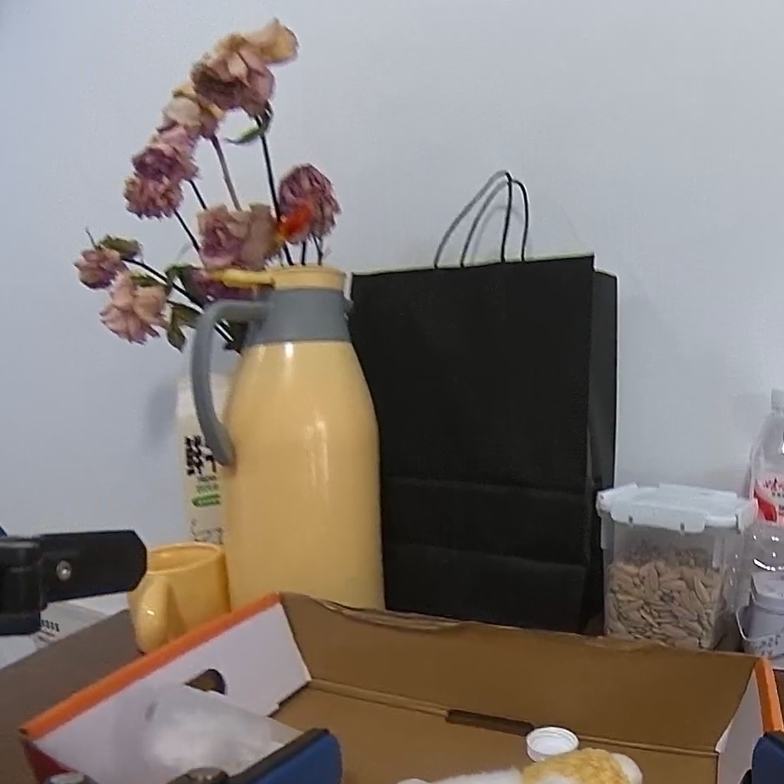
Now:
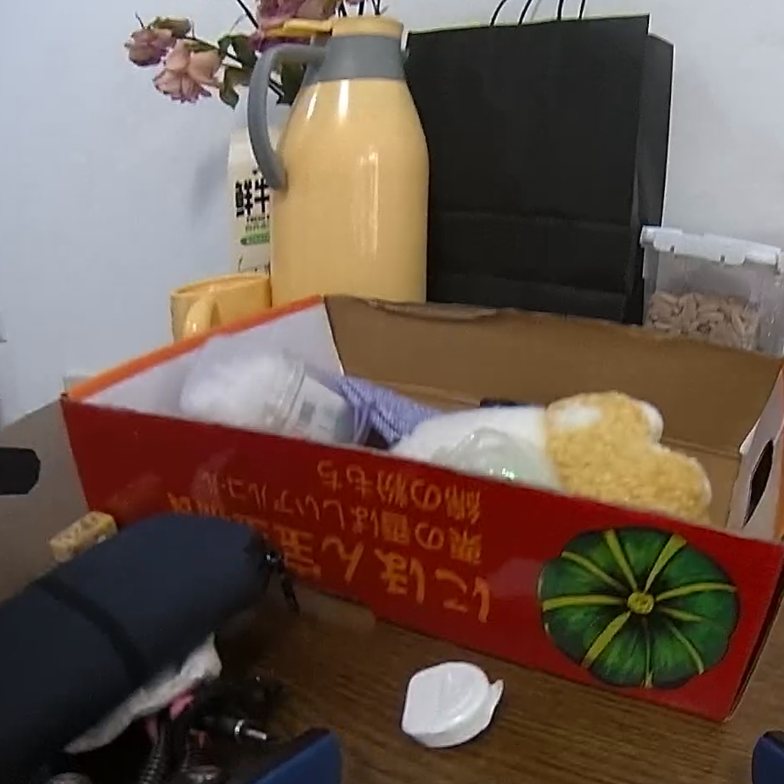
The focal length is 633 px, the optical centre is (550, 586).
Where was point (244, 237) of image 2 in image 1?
[196, 498]
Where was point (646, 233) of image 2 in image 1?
[602, 499]
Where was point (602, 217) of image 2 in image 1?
[556, 484]
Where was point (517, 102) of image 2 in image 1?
[464, 356]
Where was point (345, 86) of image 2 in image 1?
[289, 348]
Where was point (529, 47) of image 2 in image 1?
[473, 292]
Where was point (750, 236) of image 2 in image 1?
[705, 479]
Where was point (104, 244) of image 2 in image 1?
[61, 462]
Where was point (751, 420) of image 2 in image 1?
[725, 717]
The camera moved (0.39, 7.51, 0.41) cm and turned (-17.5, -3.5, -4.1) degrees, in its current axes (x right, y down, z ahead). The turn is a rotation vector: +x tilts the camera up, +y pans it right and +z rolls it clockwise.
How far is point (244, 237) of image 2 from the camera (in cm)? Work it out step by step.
In image 1: (196, 498)
Lens distortion: too large to triangulate
Depth by eye ≈ 51.8 cm
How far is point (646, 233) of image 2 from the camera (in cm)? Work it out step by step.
In image 1: (602, 499)
Lens distortion: too large to triangulate
Depth by eye ≈ 45.8 cm
